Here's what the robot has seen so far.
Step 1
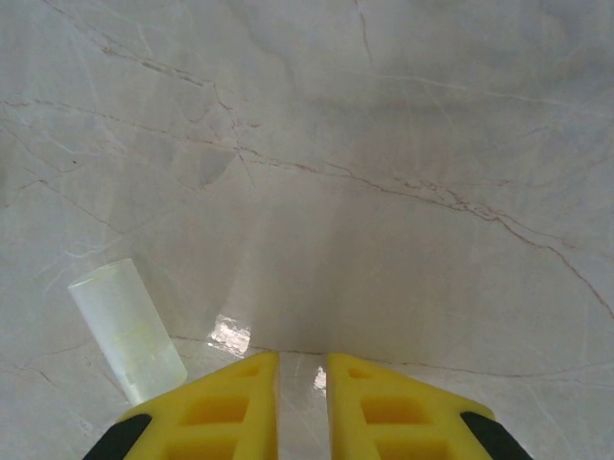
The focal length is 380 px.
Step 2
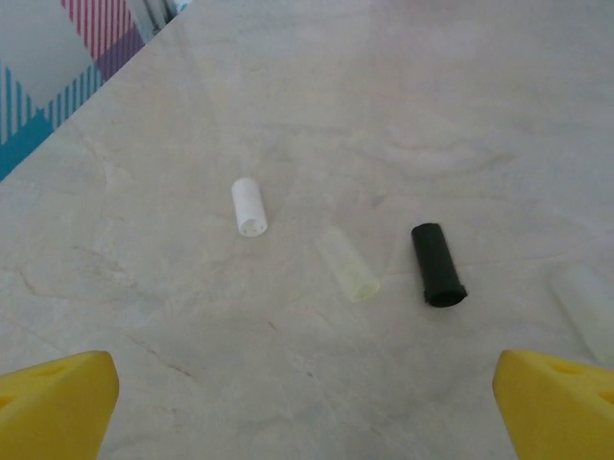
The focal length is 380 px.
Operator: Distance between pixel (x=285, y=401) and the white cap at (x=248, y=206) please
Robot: 98mm
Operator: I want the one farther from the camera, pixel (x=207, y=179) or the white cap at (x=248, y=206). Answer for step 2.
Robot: pixel (x=207, y=179)
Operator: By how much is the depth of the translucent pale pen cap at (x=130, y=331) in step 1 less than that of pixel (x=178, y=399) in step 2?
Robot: 53mm
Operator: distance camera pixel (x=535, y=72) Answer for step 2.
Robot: 263mm
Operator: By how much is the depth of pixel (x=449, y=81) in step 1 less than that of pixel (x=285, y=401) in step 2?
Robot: 74mm
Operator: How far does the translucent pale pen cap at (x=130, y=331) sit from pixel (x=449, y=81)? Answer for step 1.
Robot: 97mm
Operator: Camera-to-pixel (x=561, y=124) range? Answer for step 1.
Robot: 73mm
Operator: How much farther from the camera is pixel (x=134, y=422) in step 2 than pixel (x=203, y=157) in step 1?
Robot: 62mm
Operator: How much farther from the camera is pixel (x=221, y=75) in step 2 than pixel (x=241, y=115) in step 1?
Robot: 230mm
